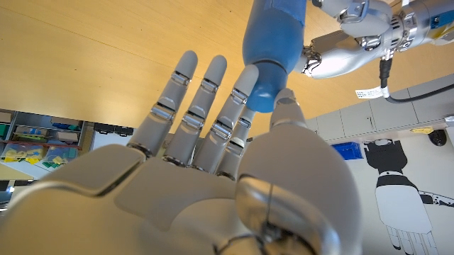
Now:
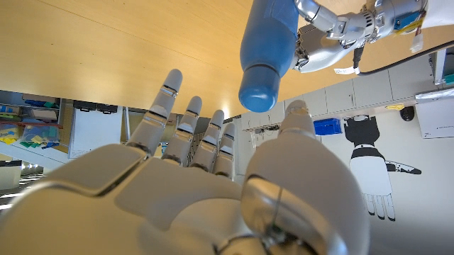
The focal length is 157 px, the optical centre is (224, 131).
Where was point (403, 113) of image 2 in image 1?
[433, 137]
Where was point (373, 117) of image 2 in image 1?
[397, 142]
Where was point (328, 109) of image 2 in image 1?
[346, 132]
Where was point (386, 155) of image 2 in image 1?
[420, 185]
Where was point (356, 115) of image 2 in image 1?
[377, 139]
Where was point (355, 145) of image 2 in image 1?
[380, 172]
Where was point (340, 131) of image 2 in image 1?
[360, 156]
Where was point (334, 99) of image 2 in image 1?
[351, 122]
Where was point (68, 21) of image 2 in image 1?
[91, 48]
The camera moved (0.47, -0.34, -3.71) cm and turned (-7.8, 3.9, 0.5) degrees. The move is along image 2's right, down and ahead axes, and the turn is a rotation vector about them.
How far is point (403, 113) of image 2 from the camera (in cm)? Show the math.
Same point in image 1: (433, 137)
Lens distortion: small
Corrected for the turn = (433, 137) rotated by (7.8, -3.9, -0.5) degrees = (407, 114)
Parallax in x = 407 − 403 = 4 px, too small to triangulate
Depth by eye ≈ 247.8 cm
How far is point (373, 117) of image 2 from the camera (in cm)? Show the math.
Same point in image 1: (397, 142)
Lens distortion: small
Corrected for the turn = (397, 142) rotated by (7.8, -3.9, -0.5) degrees = (375, 119)
Parallax in x = 375 − 373 = 2 px, too small to triangulate
Depth by eye ≈ 280.8 cm
